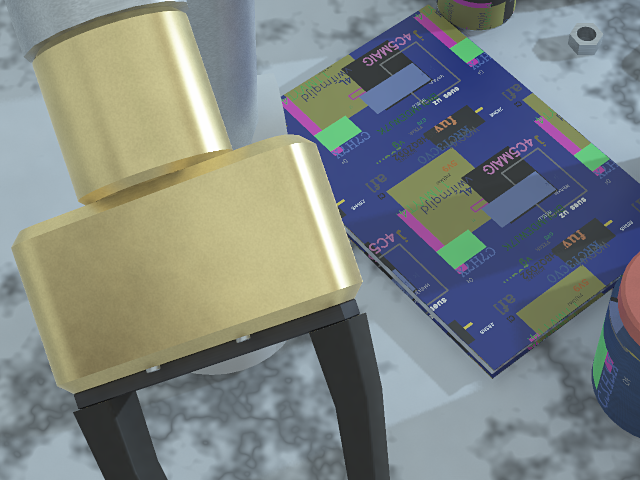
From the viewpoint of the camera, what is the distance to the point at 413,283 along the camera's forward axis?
3.149 feet

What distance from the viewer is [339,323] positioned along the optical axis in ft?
1.78

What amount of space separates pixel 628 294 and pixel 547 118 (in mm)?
209

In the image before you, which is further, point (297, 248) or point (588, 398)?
point (588, 398)

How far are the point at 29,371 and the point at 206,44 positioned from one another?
11.42 inches

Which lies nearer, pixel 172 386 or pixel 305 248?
pixel 305 248

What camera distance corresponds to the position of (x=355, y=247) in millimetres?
987

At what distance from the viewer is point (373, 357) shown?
0.56 metres

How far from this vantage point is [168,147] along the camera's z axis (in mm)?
544

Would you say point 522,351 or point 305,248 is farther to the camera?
point 522,351

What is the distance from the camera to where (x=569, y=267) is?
3.171ft

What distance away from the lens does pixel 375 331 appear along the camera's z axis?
37.50 inches

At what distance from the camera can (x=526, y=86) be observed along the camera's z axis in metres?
1.06

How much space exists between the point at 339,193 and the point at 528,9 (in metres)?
0.21

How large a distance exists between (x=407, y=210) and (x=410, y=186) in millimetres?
18

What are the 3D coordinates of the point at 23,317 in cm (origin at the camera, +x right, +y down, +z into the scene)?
(-17.4, 4.5, 95.8)

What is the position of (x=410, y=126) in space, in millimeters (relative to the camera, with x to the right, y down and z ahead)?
(57, -71, 1028)
